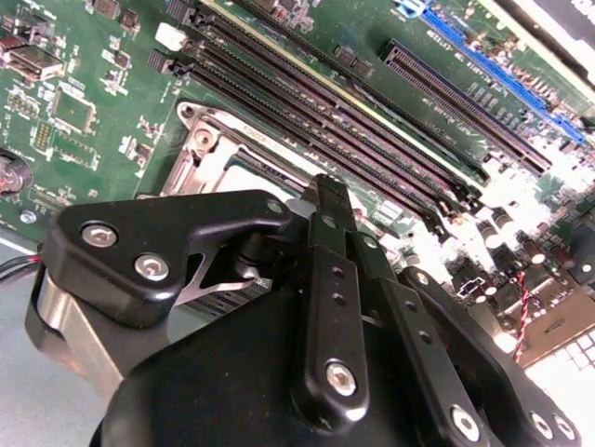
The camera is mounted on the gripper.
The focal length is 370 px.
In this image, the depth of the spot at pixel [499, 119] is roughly 0.160 m.
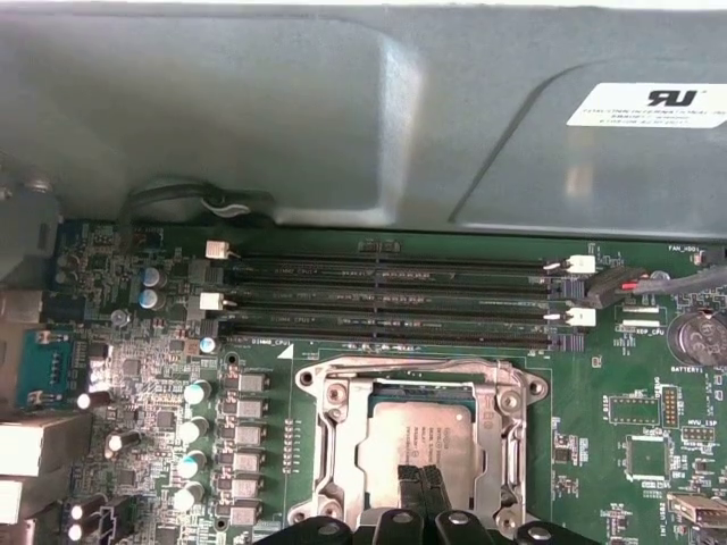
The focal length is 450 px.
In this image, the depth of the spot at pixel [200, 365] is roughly 0.189 m.
